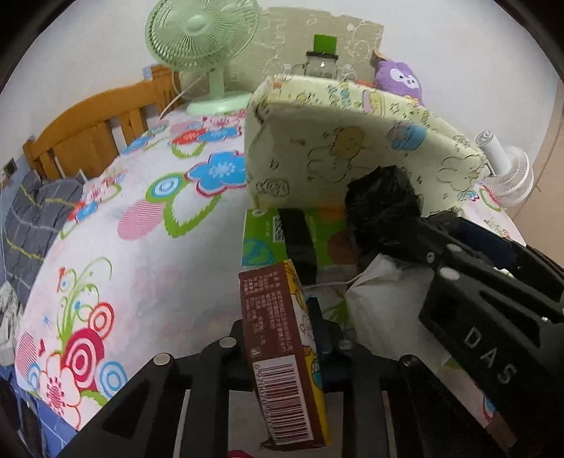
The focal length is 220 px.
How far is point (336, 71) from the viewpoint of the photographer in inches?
14.05

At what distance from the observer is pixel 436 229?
0.09 meters

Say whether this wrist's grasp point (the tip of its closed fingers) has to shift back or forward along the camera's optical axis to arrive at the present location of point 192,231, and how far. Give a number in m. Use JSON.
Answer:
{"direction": "forward", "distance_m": 0.041}

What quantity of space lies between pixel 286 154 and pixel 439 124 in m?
0.19

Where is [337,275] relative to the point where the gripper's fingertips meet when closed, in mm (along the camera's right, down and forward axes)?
(35, -16, 5)

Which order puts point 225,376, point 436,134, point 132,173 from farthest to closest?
point 132,173 → point 436,134 → point 225,376

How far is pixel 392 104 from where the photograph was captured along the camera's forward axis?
8.15 inches

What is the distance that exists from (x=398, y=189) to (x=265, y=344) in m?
0.10

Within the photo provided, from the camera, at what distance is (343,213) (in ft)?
0.51

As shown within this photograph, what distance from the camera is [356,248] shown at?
136 millimetres

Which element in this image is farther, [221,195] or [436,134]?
[221,195]

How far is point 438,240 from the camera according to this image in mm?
85

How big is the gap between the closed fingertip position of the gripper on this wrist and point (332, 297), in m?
0.03

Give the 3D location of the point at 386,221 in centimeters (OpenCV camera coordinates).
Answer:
(5.9, -1.4, 11.5)

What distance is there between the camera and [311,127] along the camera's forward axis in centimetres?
10.9

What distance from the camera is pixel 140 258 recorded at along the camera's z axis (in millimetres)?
152

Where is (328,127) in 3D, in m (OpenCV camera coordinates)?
(0.025, -0.068, 0.109)

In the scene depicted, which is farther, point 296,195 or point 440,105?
point 440,105

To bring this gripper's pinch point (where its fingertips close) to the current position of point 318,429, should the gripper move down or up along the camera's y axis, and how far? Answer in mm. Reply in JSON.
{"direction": "down", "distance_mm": 23}

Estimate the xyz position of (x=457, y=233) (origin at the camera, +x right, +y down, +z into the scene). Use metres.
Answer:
(0.114, -0.008, 0.110)

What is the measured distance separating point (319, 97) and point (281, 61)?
38.9 cm

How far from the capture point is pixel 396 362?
2.69 inches

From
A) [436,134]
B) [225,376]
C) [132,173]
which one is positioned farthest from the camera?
[132,173]

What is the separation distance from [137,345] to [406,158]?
221mm

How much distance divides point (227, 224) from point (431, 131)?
0.17 meters

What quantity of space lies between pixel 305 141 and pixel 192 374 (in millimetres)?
130
